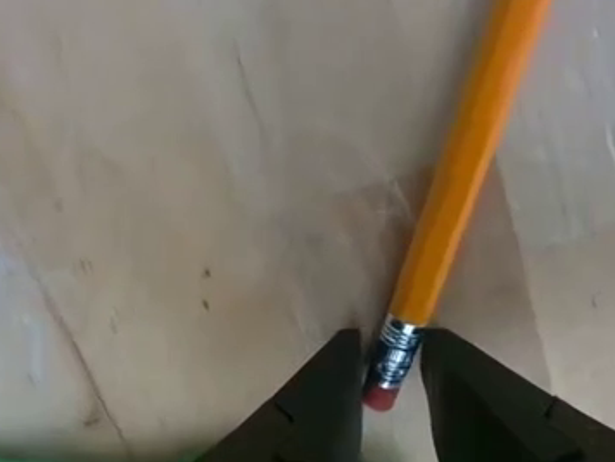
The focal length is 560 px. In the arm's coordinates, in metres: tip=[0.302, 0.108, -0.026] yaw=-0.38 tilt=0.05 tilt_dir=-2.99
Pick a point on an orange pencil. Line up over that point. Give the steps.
Orange pencil: pixel (470, 141)
Going straight down, the gripper lands at: (409, 357)
Gap right in the image ≈ 0.008 m
Gap up in the image ≈ 0.042 m
Image right, in the arm's axes = (cos(yaw), sin(yaw)) = (cos(-0.38), sin(-0.38)) = (0.929, -0.371)
Image up, in the arm's axes = (-sin(yaw), cos(yaw)) = (0.371, 0.929)
Move = gap right × image right + gap up × image up = 0.008 × (0.929, -0.371) + 0.042 × (0.371, 0.929) = (0.023, 0.036) m
New position = tip + move = (0.302, 0.108) + (0.023, 0.036) = (0.325, 0.144) m
Distance to move = √(0.023² + 0.036²) = 0.043 m
Already lined up (within 0.02 m)? 0.043 ≥ 0.02, so no
